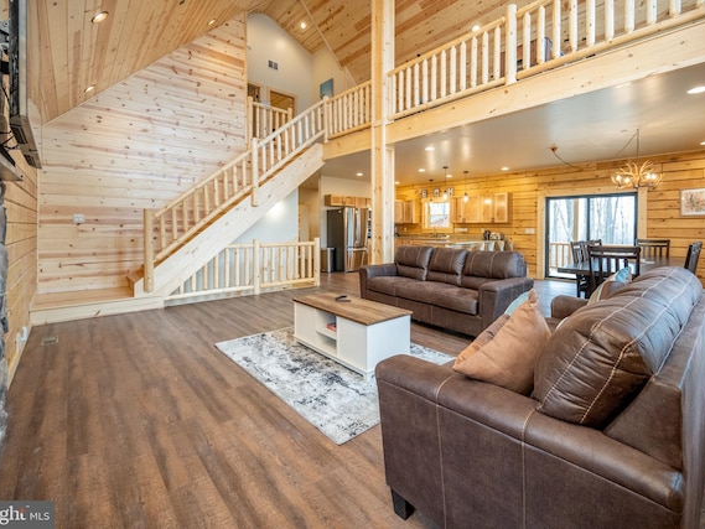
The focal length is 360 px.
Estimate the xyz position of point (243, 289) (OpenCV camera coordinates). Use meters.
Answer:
(-1.82, 0.42, 6.15)

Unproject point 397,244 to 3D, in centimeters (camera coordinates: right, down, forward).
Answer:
(128, -57, 1026)

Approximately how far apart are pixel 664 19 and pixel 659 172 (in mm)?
4503

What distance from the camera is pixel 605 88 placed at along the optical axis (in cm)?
328

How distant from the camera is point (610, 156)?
657 cm

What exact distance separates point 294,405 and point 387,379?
4.07ft

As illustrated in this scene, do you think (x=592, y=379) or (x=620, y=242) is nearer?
(x=592, y=379)

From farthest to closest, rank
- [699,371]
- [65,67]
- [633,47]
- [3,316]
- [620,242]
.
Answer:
[620,242] → [65,67] → [633,47] → [3,316] → [699,371]

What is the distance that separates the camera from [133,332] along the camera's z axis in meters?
4.16

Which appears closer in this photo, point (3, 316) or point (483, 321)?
point (3, 316)

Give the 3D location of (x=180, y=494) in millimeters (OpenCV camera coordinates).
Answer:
(-779, 1046, 1670)

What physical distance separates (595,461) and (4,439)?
289cm

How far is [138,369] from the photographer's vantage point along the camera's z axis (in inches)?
123

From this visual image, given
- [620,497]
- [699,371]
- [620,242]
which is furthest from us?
[620,242]

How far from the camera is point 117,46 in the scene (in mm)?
4332

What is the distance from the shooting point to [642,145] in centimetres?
566

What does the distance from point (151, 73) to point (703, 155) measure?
30.3 ft

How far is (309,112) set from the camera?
6.82 metres

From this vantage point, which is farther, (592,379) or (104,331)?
(104,331)

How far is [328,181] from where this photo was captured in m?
9.28

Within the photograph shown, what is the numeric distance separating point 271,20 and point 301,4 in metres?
1.03

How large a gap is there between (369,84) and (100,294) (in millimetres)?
5205

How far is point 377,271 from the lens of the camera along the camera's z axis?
499cm
